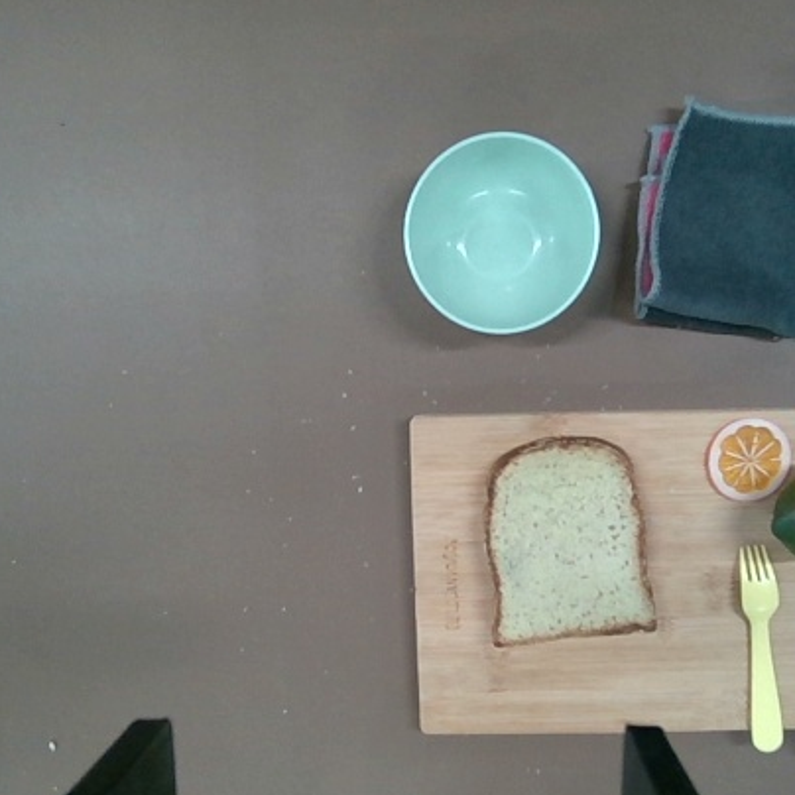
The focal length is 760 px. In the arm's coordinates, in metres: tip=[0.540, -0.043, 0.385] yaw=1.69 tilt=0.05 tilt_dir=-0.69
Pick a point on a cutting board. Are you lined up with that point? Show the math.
Cutting board: pixel (675, 677)
Going straight down, the gripper lands at: (453, 471)
Error right in the picture ~ 0.161 m
Error up in the picture ~ -0.155 m
Picture right, in the arm's axes = (cos(yaw), sin(yaw)) = (cos(1.69), sin(1.69)) = (-0.119, 0.993)
Picture up, in the arm's axes = (-sin(yaw), cos(yaw)) = (-0.993, -0.119)
Move = error right * picture right + error up * picture up = 0.161 * (-0.119, 0.993) + (-0.155) * (-0.993, -0.119) = (0.135, 0.178) m
Target = tip + move = (0.540, -0.043) + (0.135, 0.178) = (0.675, 0.135) m
Length of the move = sqrt(0.135**2 + 0.178**2) = 0.223 m
Lined up (within 0.02 m)? 0.223 >= 0.02, so no
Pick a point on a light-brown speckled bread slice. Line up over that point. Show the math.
Light-brown speckled bread slice: pixel (561, 500)
Going straight down, the gripper lands at: (453, 471)
Error right in the picture ~ 0.076 m
Error up in the picture ~ -0.021 m
Picture right, in the arm's axes = (cos(yaw), sin(yaw)) = (cos(1.69), sin(1.69)) = (-0.119, 0.993)
Picture up, in the arm's axes = (-sin(yaw), cos(yaw)) = (-0.993, -0.119)
Move = error right * picture right + error up * picture up = 0.076 * (-0.119, 0.993) + (-0.021) * (-0.993, -0.119) = (0.012, 0.078) m
Target = tip + move = (0.540, -0.043) + (0.012, 0.078) = (0.552, 0.035) m
Length of the move = sqrt(0.012**2 + 0.078**2) = 0.079 m
Lined up to begin with (within 0.02 m)? 0.079 >= 0.02, so no
